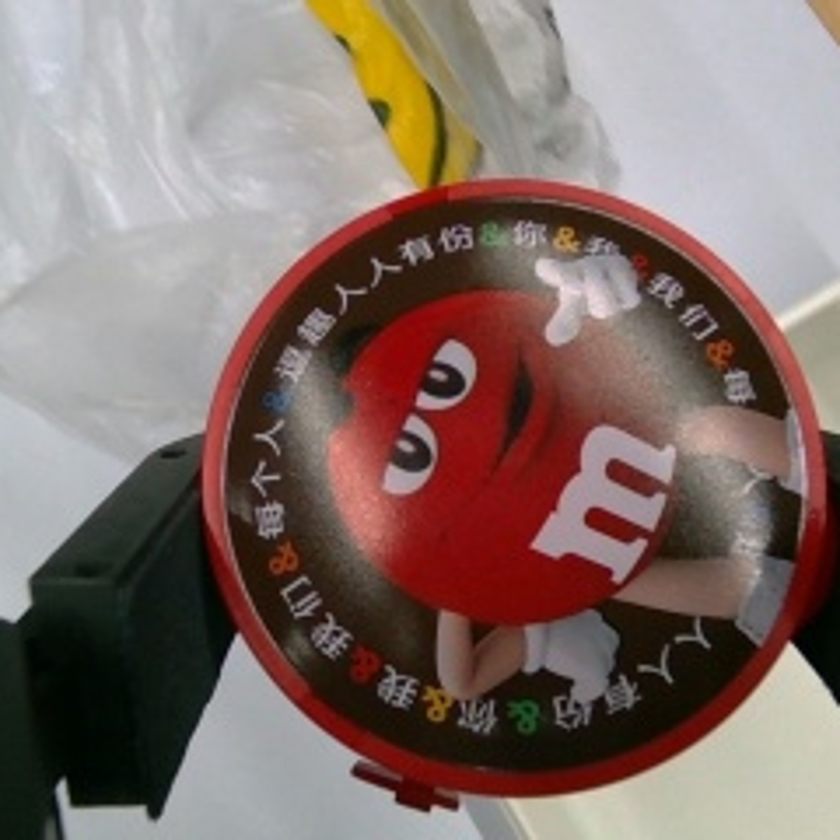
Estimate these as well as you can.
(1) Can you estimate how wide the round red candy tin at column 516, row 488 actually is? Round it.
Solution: 6 centimeters.
